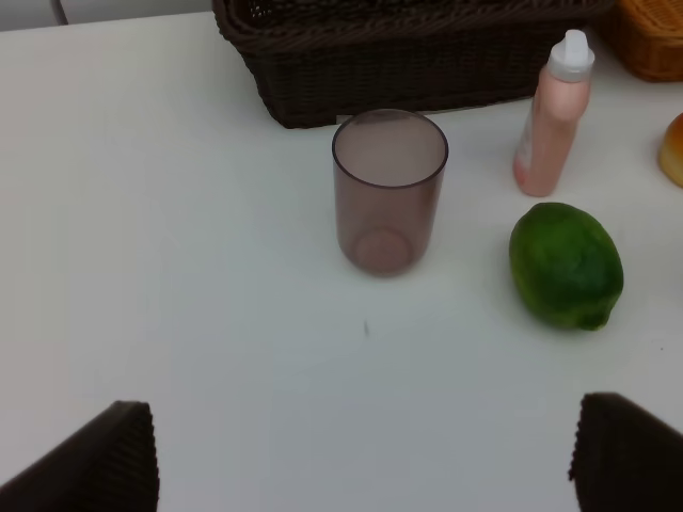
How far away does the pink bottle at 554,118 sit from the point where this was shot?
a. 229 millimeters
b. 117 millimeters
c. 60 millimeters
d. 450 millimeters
d
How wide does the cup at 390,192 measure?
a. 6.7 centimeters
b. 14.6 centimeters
a
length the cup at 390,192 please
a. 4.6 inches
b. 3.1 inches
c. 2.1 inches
a
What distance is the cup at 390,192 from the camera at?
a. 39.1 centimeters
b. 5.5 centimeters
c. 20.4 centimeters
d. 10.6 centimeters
a
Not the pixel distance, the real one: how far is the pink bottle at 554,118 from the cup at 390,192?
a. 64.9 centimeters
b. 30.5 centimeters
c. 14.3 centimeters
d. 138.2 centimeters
c
